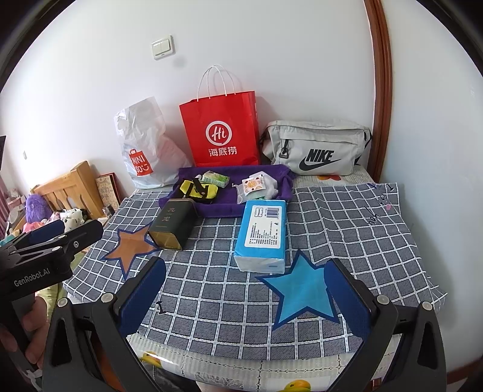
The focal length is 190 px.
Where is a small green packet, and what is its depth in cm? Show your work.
Location: (214, 178)
Edge pixels: (202, 175), (228, 183)
Apparent size = sqrt((228 - 202)**2 + (183 - 175)**2) = 27 px
Physical size ~ 8.5 cm
Distance from the camera = focal length * physical size / apparent size = 190 * 8.5 / 27 = 59.8 cm
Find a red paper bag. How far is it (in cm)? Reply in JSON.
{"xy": [222, 130], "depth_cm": 55.2}
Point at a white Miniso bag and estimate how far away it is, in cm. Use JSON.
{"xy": [145, 145], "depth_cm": 51.1}
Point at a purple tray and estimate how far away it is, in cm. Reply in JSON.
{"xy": [211, 208], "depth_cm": 46.7}
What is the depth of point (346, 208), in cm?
45.1
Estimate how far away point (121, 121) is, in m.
0.456
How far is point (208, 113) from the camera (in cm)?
52.1
